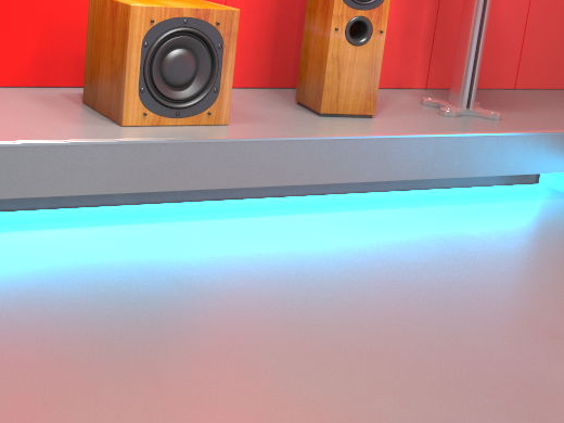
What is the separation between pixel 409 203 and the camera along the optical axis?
3307 mm

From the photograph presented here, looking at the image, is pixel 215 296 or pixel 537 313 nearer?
pixel 215 296

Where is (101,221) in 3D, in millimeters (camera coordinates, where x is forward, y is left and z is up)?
(2728, 518, -30)

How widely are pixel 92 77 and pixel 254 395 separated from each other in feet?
4.88

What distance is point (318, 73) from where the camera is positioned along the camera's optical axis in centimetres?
330

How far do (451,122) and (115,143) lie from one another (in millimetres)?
1352

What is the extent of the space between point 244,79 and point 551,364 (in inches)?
73.8

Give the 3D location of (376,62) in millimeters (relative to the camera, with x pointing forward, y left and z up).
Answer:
(3301, -319, 507)

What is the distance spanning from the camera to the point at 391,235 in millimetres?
2927

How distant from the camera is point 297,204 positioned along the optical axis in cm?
314

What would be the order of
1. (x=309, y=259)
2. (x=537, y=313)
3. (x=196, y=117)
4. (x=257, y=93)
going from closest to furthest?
(x=537, y=313), (x=309, y=259), (x=196, y=117), (x=257, y=93)

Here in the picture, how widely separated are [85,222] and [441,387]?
1174 millimetres

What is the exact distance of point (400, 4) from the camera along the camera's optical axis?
395 centimetres

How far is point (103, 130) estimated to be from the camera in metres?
2.73

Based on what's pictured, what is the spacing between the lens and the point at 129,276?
7.71ft

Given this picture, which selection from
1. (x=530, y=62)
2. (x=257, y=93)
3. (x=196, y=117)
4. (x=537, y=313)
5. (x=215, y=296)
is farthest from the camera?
(x=530, y=62)

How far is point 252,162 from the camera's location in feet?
9.40

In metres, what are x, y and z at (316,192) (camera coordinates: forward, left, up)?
(3.27, -0.11, 0.06)

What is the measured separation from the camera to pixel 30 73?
3.23 m

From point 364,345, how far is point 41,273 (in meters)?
0.79

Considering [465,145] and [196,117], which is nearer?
[196,117]

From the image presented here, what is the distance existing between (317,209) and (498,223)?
1.92 feet

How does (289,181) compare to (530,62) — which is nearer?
(289,181)
